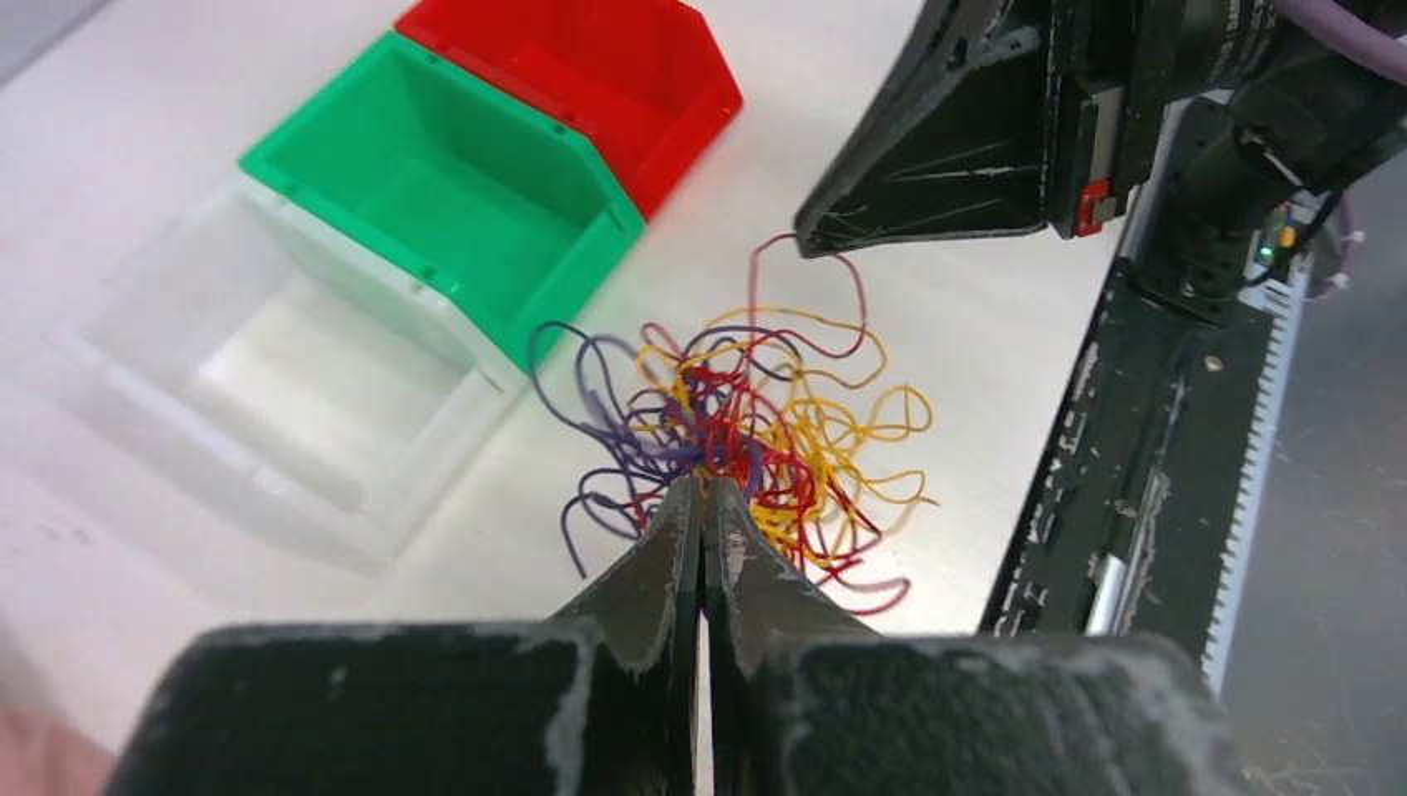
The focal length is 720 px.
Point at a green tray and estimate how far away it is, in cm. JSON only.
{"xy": [412, 156], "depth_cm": 46.7}
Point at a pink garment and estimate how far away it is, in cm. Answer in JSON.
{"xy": [55, 763], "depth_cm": 31.8}
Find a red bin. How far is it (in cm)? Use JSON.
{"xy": [613, 62], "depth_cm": 49.4}
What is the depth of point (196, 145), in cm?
46.3
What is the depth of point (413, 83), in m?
0.427
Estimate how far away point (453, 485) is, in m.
0.399
